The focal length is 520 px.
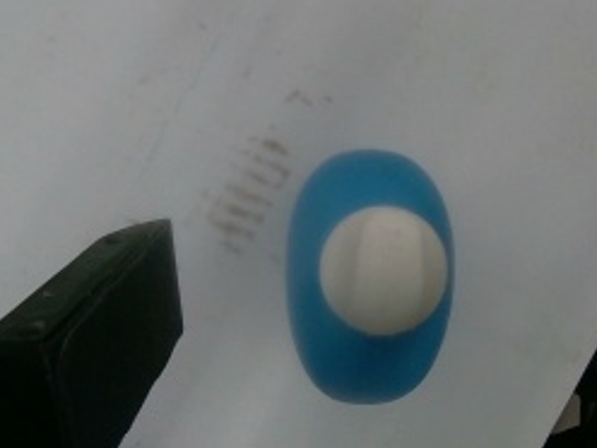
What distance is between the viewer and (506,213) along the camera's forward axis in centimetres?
31.5

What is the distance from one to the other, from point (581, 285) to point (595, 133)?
9.6 cm

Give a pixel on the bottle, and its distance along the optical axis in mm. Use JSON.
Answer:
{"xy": [364, 364], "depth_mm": 152}

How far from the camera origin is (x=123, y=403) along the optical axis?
0.252 feet

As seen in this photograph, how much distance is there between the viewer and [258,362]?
32.3 cm

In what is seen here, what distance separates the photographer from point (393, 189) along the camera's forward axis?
0.147m

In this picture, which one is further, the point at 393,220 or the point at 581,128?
the point at 581,128

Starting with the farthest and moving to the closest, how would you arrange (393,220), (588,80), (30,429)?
(588,80) > (393,220) > (30,429)

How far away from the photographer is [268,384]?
323mm

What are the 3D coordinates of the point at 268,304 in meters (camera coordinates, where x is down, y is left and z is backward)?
(0.049, 0.017, -0.321)

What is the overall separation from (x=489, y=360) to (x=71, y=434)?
0.983 feet

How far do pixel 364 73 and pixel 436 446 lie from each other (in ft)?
0.772

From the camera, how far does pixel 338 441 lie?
1.060ft

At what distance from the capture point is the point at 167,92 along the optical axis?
32.0 cm

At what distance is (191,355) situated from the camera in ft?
1.062

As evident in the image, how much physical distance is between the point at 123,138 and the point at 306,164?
11.0 centimetres

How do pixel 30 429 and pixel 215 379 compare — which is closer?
pixel 30 429

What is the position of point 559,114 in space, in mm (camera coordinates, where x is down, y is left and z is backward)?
(-69, -164, -313)
